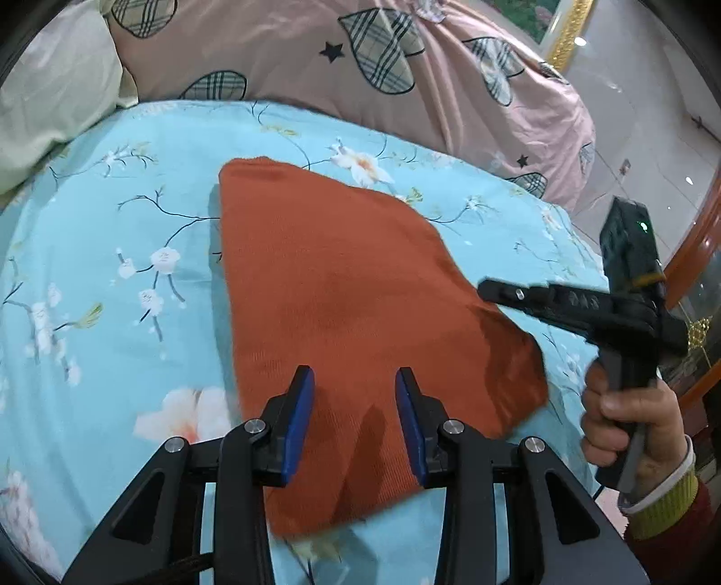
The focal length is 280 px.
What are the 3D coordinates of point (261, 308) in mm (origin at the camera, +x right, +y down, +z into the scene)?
(-54, 3, 153)

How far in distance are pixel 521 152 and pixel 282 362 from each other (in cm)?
78.7

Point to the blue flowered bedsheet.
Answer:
[113,252]

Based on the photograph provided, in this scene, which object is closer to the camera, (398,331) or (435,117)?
(398,331)

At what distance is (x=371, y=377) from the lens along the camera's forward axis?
0.157 meters

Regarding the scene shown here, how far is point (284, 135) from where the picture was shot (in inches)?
14.70

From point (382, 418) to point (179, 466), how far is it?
0.365 feet

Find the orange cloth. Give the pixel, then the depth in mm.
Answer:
(343, 297), 182 mm

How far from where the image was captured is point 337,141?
16.43 inches

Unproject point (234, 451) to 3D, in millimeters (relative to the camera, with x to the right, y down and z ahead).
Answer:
(-33, 41, 64)

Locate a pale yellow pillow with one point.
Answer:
(50, 95)

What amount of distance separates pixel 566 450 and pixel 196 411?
0.307m

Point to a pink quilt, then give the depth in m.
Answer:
(361,72), 0.388 m

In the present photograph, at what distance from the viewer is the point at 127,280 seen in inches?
6.34

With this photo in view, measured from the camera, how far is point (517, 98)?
474mm

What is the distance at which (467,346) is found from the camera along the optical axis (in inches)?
8.15

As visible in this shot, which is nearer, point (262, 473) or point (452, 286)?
point (262, 473)

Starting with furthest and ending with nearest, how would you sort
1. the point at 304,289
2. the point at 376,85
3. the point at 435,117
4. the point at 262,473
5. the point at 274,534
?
the point at 435,117
the point at 376,85
the point at 304,289
the point at 274,534
the point at 262,473

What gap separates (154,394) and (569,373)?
390 millimetres

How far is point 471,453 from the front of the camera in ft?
0.211

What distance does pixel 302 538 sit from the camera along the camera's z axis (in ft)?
0.340
